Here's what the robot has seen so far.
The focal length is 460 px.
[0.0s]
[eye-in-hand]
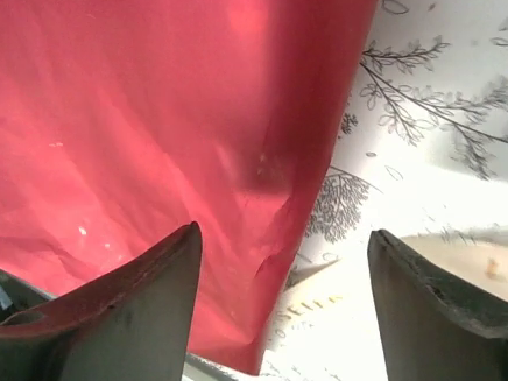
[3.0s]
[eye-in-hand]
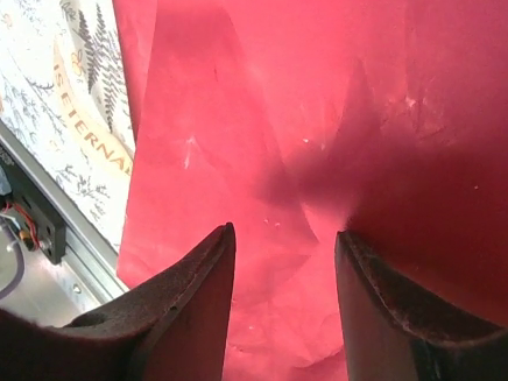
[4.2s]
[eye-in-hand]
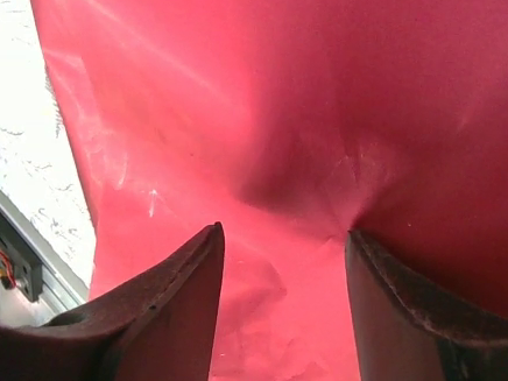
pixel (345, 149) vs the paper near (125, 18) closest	Pixel (345, 149)
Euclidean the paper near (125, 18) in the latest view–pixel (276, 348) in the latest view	6.0 in
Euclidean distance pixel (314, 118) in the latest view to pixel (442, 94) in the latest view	1.6 in
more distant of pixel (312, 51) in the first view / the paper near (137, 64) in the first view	The paper near (137, 64) in the first view
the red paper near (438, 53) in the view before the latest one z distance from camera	4.3 in
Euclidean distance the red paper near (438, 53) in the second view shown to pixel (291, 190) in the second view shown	2.7 in
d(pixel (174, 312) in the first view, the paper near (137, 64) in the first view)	4.0 in
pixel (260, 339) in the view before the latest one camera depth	8.0 in
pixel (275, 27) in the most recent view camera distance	5.3 in
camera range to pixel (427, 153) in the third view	4.7 in
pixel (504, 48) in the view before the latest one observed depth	4.0 in
